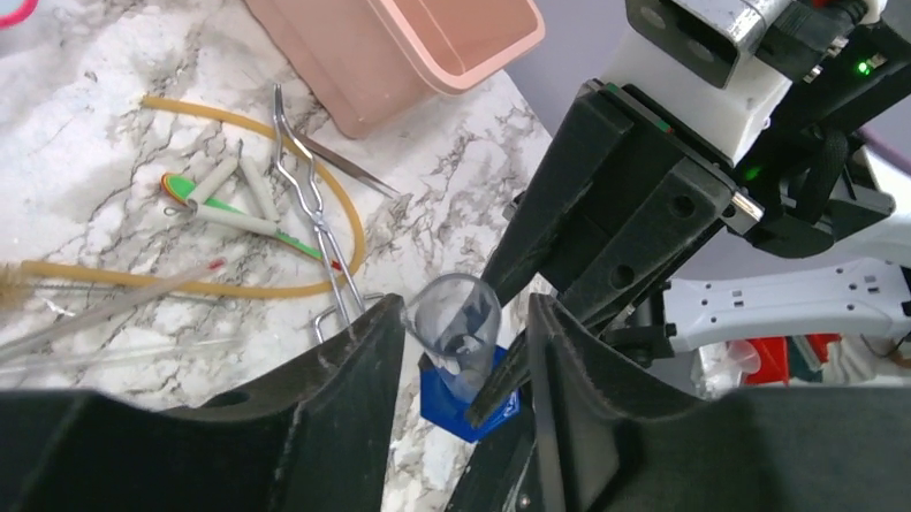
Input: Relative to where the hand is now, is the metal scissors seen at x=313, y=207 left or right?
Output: left
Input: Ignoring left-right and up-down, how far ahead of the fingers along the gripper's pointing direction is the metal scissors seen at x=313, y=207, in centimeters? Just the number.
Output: 21.2
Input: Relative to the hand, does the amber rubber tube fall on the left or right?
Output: left
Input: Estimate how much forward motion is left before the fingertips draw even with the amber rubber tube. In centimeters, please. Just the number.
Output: 8.8
